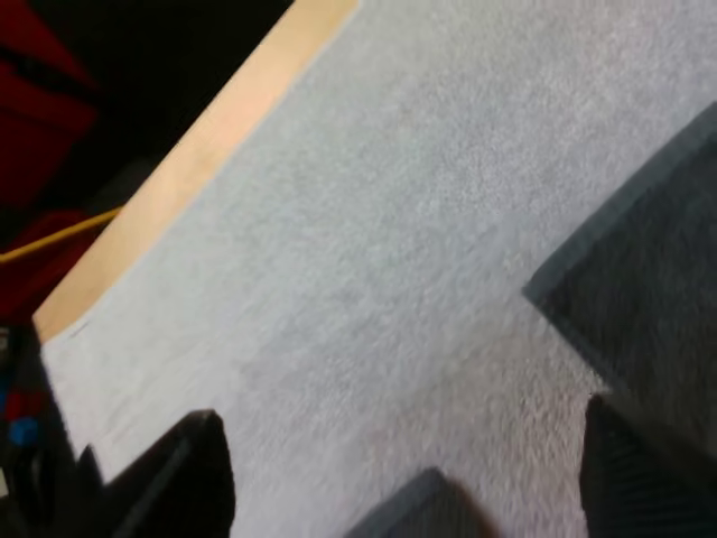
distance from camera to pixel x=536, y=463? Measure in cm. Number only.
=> 35.7
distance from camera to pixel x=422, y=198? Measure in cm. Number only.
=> 42.5
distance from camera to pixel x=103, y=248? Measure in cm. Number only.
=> 58.9
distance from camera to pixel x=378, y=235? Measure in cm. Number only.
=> 43.8
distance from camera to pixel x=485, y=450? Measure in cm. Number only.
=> 37.3
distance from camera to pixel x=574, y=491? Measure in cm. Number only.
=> 34.4
